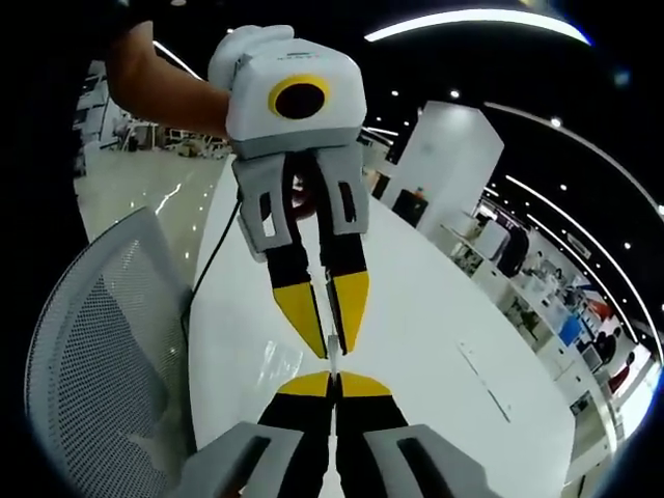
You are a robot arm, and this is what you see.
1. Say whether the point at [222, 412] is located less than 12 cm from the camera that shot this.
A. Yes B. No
B
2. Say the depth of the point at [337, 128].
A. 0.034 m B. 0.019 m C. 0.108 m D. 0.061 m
C
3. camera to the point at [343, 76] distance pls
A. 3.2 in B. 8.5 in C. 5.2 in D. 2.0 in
A
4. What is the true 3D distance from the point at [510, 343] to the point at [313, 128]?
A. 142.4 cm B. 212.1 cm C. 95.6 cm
C
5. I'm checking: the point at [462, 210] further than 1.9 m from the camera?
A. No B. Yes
B
